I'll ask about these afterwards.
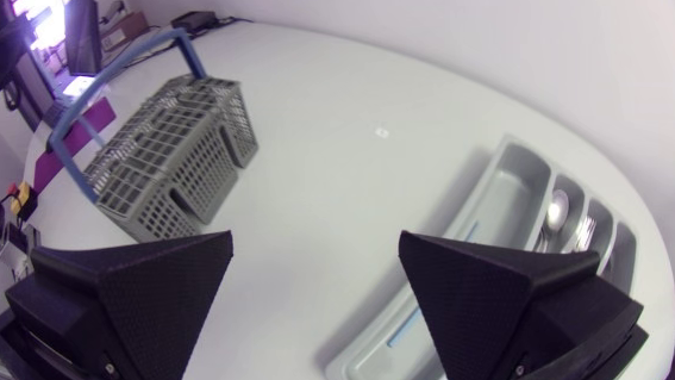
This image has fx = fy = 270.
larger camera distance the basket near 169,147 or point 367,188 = point 367,188
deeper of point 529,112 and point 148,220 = point 529,112
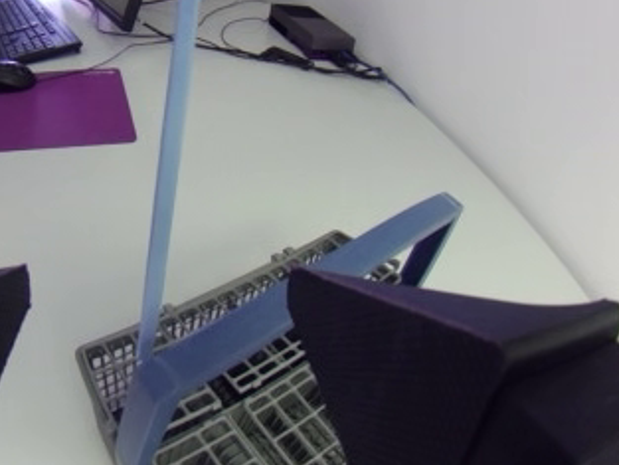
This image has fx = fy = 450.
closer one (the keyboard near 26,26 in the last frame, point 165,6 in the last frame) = the keyboard near 26,26 in the last frame
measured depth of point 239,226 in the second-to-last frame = 32.0 cm
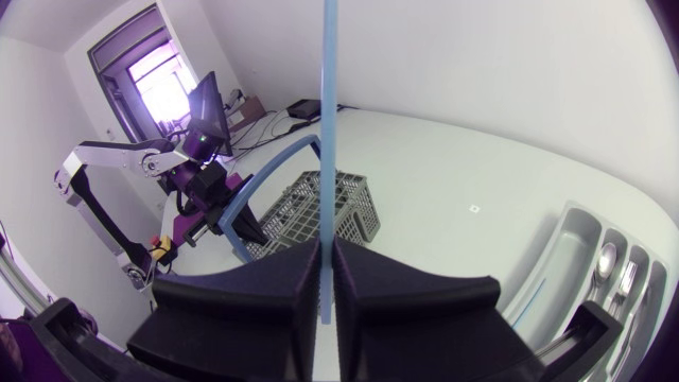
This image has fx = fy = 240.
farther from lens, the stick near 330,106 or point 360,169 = point 360,169
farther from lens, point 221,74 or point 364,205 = point 221,74
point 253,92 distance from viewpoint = 228.8 cm
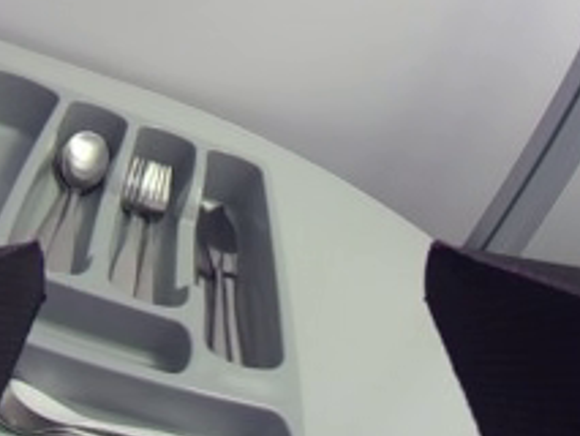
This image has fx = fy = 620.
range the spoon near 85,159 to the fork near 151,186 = 6.2 cm
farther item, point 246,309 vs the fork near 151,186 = the fork near 151,186
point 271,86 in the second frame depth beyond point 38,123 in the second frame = 25.1 cm
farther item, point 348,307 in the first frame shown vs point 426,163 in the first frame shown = point 426,163 in the first frame shown
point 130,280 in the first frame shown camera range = 4.3 cm
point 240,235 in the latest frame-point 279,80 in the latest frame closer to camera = point 240,235 in the latest frame
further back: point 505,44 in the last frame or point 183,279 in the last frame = point 505,44 in the last frame
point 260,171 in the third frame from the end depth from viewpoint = 59.2 cm
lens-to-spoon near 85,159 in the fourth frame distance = 50.7 cm
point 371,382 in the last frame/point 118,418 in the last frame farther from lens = point 371,382 in the last frame
